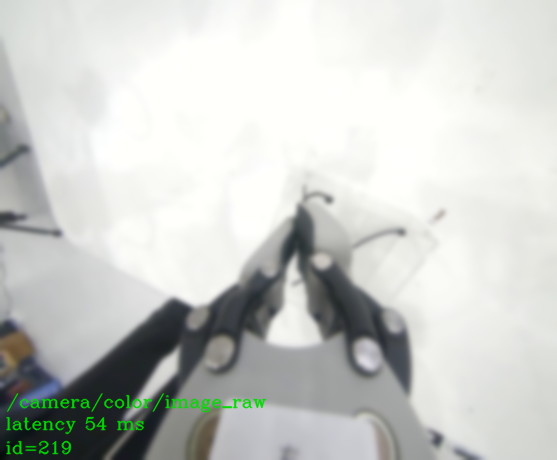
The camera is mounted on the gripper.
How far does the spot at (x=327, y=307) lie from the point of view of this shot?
0.079 meters.
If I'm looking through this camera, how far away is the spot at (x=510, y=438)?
0.169 meters.
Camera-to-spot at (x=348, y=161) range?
0.143 meters.
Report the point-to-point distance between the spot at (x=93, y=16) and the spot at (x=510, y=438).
0.534 meters.
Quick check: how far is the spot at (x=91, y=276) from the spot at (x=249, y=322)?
2.352 meters.
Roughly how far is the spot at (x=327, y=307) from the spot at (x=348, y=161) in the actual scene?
0.103 meters.
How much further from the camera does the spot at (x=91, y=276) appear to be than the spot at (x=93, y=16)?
1.457 meters.
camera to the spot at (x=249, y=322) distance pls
0.070 meters.
